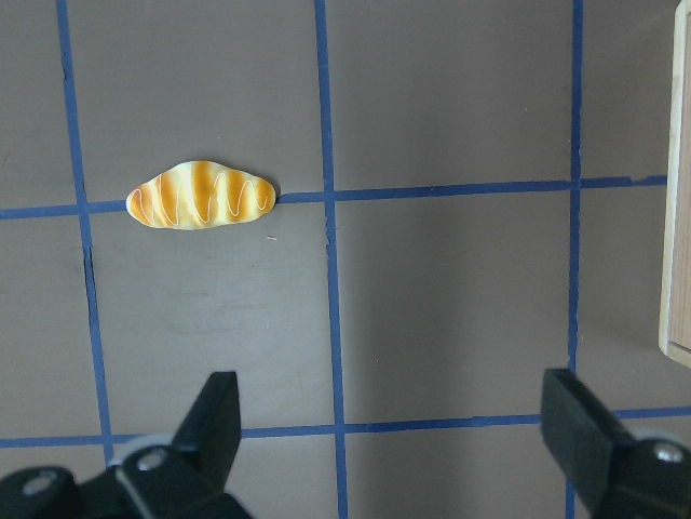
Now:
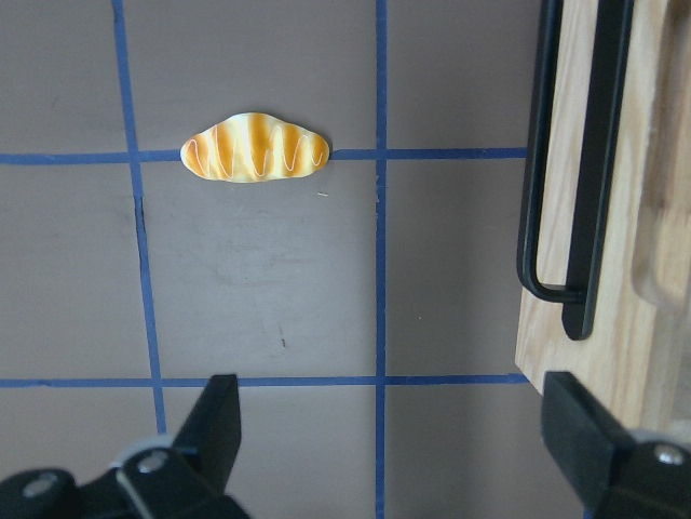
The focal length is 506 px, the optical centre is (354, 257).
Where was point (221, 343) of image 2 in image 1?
[174, 395]
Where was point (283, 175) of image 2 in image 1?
[229, 221]
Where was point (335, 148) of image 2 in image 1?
[282, 192]
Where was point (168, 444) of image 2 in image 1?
on the gripper
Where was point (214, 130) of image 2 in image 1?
[158, 179]
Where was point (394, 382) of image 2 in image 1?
[354, 430]
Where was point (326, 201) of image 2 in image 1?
[276, 245]
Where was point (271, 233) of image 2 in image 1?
[221, 279]
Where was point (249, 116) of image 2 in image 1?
[194, 164]
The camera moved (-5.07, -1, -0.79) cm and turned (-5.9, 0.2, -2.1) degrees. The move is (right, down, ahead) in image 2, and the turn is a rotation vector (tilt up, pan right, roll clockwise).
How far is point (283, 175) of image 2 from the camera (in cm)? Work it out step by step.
Same point in image 1: (229, 221)
Lens distortion: small
Corrected for the turn = (229, 221) rotated by (5.9, -0.2, 2.1) degrees = (228, 163)
Shift in x = 228 − 283 = -55 px
Pixels from centre = 228 − 354 = -126 px
Depth = (focal length × move right − pixels from centre × move ahead) / shift = (506 × (-5.07) − (-126) × (-0.79)) / (-55) = (-2565.42 − 99.54) / (-55) = -2664.96 / (-55) = 48.5 cm
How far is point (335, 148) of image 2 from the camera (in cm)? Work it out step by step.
Same point in image 1: (282, 192)
Lens distortion: small
Corrected for the turn = (282, 192) rotated by (5.9, -0.2, 2.1) degrees = (282, 135)
Shift in x = 282 − 335 = -53 px
Pixels from centre = 282 − 354 = -72 px
Depth = (focal length × move right − pixels from centre × move ahead) / shift = (506 × (-5.07) − (-72) × (-0.79)) / (-53) = (-2565.42 − 56.88) / (-53) = -2622.3 / (-53) = 49.5 cm
